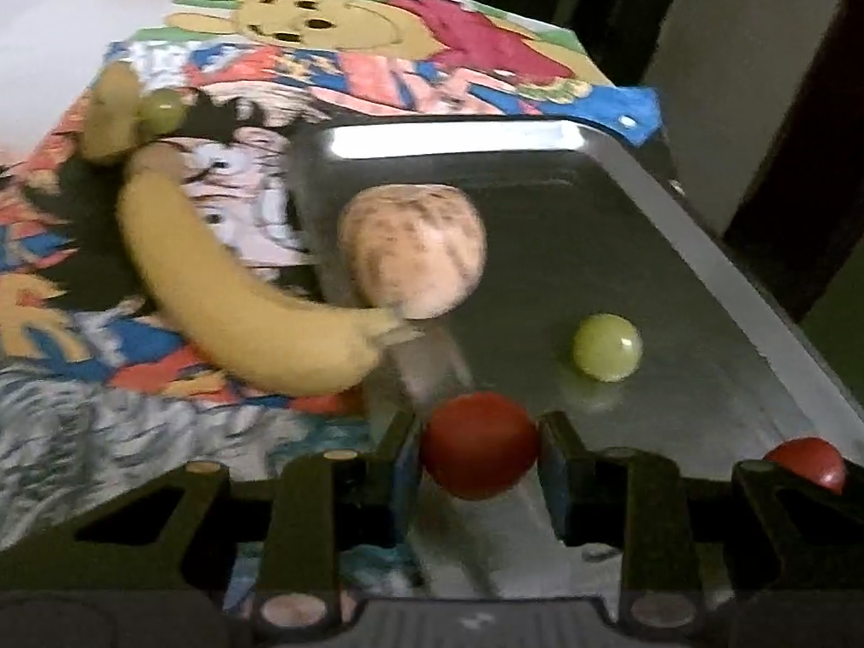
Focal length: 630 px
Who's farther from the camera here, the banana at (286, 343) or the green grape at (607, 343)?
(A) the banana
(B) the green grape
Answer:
B
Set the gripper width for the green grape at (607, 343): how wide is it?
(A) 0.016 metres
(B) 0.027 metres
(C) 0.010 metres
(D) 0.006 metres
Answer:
B
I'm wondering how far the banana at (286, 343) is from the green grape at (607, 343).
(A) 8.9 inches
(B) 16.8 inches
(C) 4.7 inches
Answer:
C
